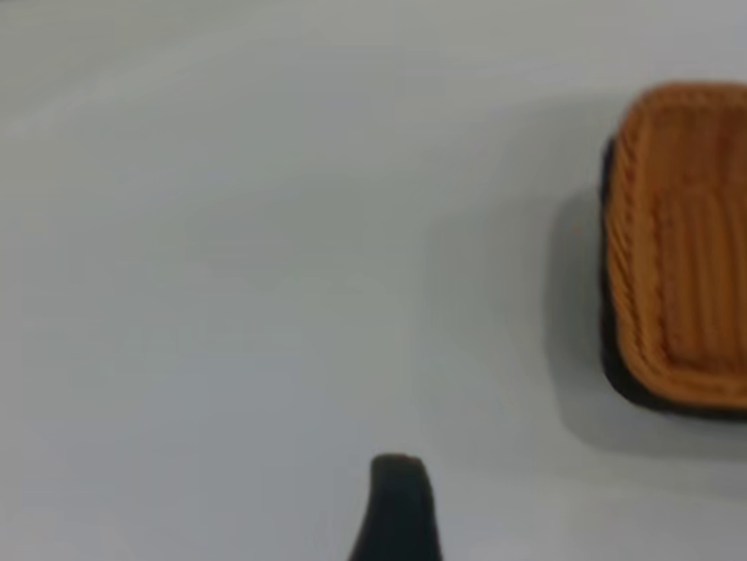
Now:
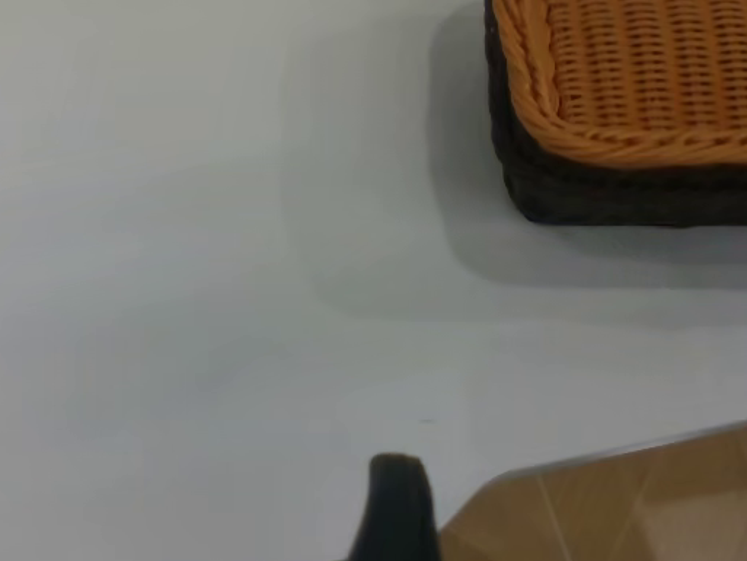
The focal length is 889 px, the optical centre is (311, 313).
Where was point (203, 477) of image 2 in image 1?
out of view
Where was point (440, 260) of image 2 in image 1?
[549, 429]
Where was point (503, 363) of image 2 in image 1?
[598, 527]
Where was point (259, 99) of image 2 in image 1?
[401, 272]
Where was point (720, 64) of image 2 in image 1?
out of view
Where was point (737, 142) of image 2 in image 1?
out of view
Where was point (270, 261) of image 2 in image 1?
[404, 420]
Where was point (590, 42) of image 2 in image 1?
[692, 260]
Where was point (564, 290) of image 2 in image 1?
[655, 464]
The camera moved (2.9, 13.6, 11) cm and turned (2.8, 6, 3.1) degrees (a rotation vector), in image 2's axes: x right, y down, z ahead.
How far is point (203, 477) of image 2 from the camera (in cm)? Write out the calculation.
Same point in image 1: out of view, so can't triangulate
Estimated depth ≈ 47.4 cm
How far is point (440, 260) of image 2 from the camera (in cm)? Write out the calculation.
Same point in image 1: (549, 429)
Lens distortion: small
Without the rotation = (549, 429) rotated by (-2.8, -6, -3.1) degrees = (460, 460)
Disparity in y = 460 − 260 = 200 px
Pixels from centre = 460 − 313 = 147 px
Depth = (focal length × move down − pixels from centre × move ahead) / disparity = (889 × 13.6 − 147 × 11) / 200 = (12090.4 − 1617) / 200 = 10473.4 / 200 = 52.4 cm
